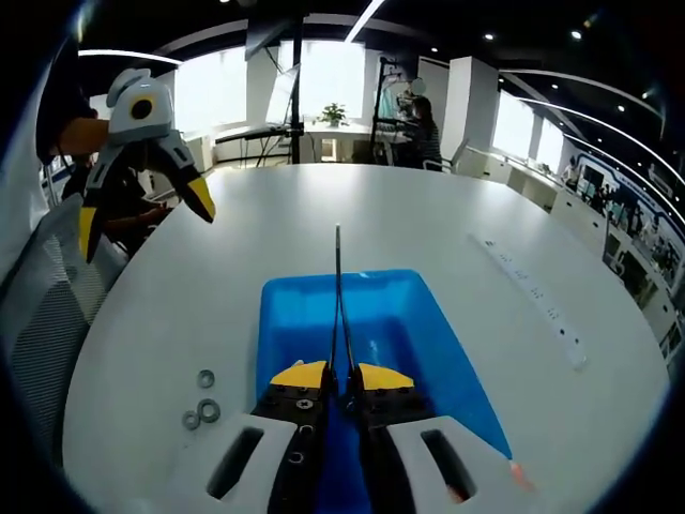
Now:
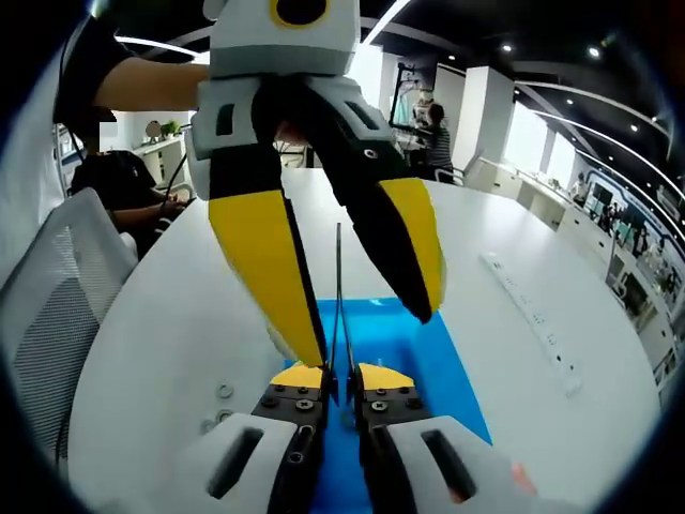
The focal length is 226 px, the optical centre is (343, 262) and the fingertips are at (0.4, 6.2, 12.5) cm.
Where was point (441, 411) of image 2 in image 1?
[440, 404]
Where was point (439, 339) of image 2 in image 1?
[430, 315]
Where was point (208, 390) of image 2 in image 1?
[192, 380]
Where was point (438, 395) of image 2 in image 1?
[435, 376]
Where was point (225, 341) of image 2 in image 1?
[210, 330]
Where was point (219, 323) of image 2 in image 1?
[206, 314]
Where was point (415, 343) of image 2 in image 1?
[407, 320]
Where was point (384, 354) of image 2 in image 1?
[376, 335]
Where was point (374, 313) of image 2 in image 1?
[361, 288]
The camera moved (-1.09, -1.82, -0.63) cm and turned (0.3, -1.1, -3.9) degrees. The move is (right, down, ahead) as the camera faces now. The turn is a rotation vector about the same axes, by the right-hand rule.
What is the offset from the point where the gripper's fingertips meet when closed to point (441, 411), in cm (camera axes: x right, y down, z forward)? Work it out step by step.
In image 1: (440, 404)
Lens distortion: too large to triangulate
Depth by eye ≈ 13.5 cm
Right of the camera ≈ 7.5 cm
Down from the camera ≈ 11.5 cm
From the fingertips = (right, down, depth) - fingertips = (7.5, 11.5, 13.5) - (0.4, 6.2, 12.5) = (7.1, 5.3, 1.0) cm
Is that point where the fingertips would close? no
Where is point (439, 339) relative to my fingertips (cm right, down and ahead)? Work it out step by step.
In image 1: (430, 315)
Lens distortion: too large to triangulate
Depth by eye ≈ 16.2 cm
Right of the camera ≈ 7.6 cm
Down from the camera ≈ 6.2 cm
From the fingertips = (right, down, depth) - fingertips = (7.6, 6.2, 16.2) - (0.4, 6.2, 12.5) = (7.2, 0.0, 3.7) cm
Is that point where the fingertips would close? no
